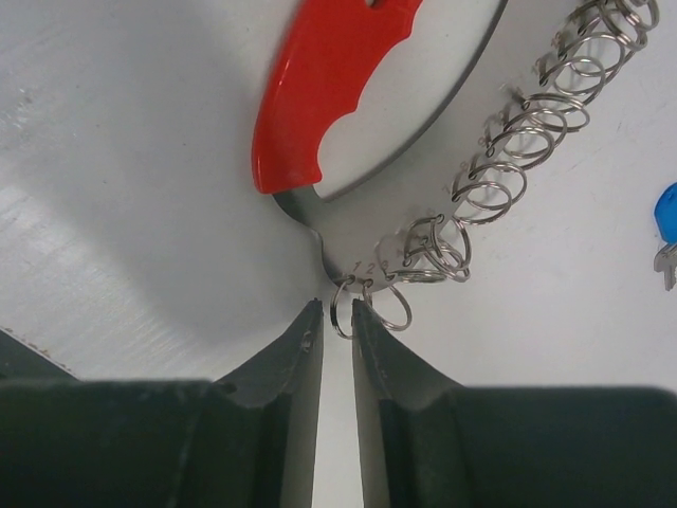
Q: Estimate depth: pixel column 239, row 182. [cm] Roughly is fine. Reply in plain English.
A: 12 cm from the camera.
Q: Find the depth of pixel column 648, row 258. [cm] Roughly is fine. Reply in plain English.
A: Maybe 25 cm.
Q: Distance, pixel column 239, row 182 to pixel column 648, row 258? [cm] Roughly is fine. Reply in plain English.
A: About 25 cm apart.
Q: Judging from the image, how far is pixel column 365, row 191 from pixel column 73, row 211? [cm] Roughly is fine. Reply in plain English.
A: About 8 cm, straight-line.
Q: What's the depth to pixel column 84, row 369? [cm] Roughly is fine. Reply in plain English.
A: The depth is 13 cm.
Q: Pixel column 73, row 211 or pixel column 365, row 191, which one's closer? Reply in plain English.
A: The closer one is pixel column 73, row 211.
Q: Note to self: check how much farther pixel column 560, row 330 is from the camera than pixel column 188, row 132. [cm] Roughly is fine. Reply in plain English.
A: Something like 14 cm.
